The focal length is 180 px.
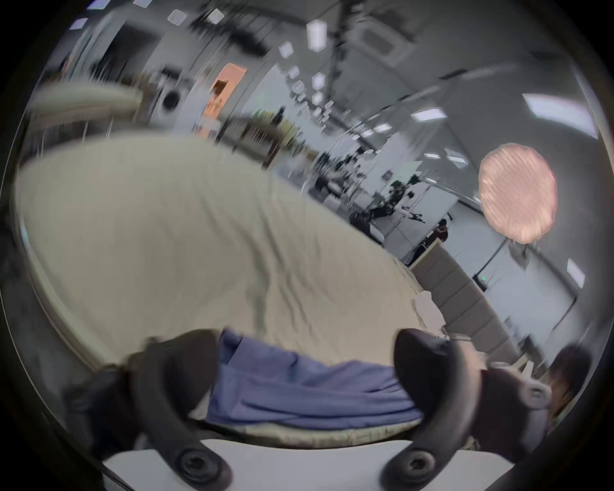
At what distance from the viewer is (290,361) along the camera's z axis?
24.0 centimetres

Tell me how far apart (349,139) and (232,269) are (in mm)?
8395

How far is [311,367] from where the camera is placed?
0.820 ft

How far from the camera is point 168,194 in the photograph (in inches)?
13.58

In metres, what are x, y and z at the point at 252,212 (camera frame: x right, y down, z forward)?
(-0.167, -0.102, 0.529)

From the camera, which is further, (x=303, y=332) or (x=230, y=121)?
(x=230, y=121)

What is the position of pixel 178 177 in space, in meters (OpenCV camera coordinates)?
(-0.376, -0.199, 0.420)

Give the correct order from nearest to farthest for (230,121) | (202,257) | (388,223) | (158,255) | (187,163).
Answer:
(158,255)
(202,257)
(187,163)
(230,121)
(388,223)

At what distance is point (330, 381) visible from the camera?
24.9 centimetres

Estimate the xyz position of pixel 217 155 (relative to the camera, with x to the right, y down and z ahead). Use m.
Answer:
(-0.439, -0.442, 0.750)

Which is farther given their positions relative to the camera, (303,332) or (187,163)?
(187,163)

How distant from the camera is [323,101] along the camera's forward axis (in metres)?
6.299

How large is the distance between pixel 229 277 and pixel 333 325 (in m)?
0.241

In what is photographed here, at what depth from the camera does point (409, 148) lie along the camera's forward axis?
17.100ft

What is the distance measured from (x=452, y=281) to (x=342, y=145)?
7.679 m

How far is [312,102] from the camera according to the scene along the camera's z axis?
6.308 m

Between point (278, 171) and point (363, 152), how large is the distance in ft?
6.995

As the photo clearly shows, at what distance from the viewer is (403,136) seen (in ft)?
16.707

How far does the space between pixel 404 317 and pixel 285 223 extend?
607 millimetres

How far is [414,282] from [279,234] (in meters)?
1.153

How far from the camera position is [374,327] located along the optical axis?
1.524 ft

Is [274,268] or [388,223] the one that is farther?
[388,223]

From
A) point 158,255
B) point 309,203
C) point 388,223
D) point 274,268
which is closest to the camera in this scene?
point 158,255
